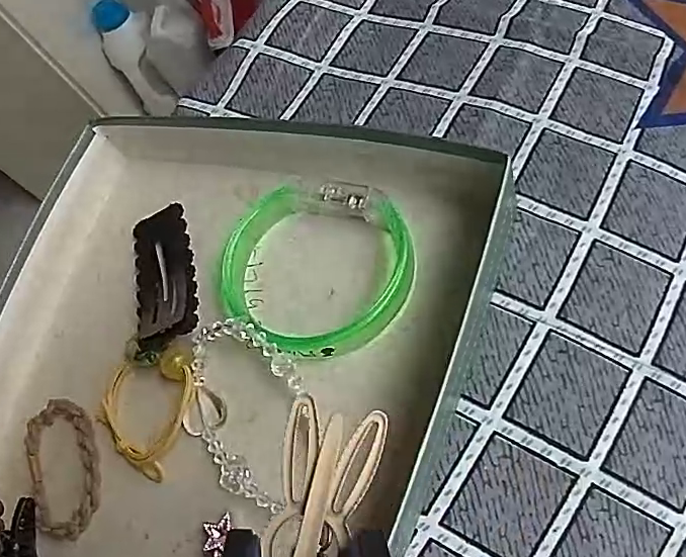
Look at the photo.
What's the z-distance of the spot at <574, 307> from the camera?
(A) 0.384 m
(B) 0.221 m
B
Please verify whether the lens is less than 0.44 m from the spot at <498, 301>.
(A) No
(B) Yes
B
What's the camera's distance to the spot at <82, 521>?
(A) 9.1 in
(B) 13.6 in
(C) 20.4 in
A
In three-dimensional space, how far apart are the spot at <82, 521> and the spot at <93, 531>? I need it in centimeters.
0.7 cm.
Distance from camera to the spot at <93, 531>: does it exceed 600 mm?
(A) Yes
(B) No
B
